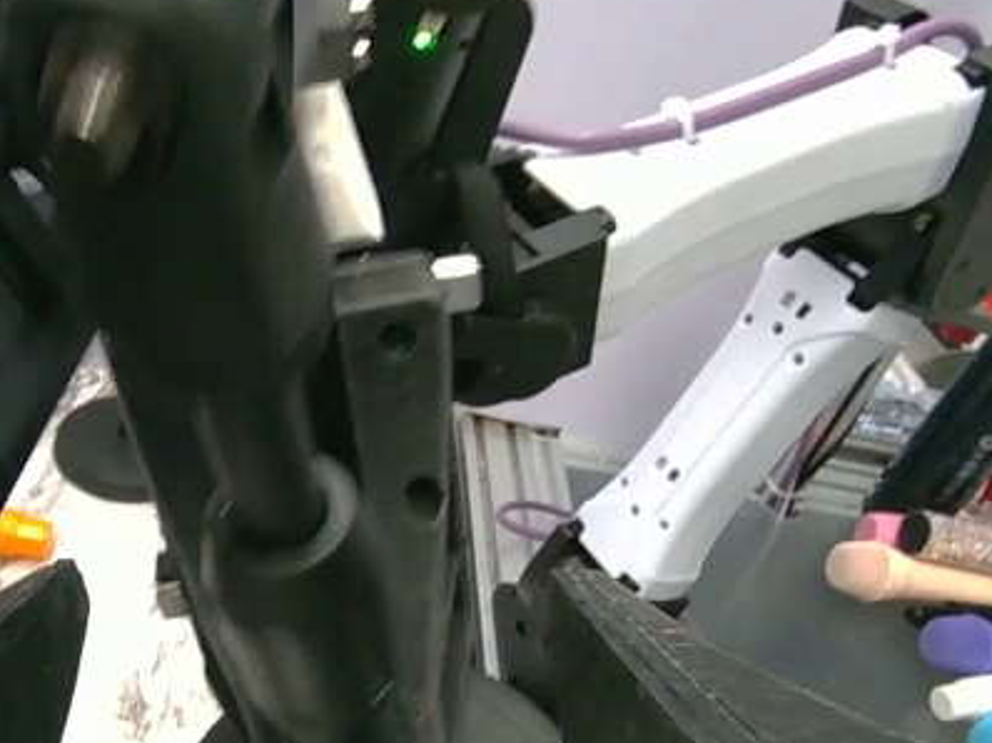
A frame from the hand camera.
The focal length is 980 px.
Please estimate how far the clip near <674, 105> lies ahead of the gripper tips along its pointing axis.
249 millimetres
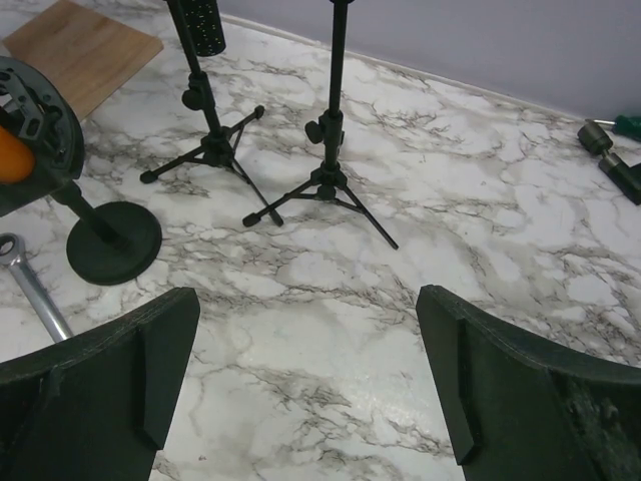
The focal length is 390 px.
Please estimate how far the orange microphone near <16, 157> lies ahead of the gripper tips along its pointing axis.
117 millimetres
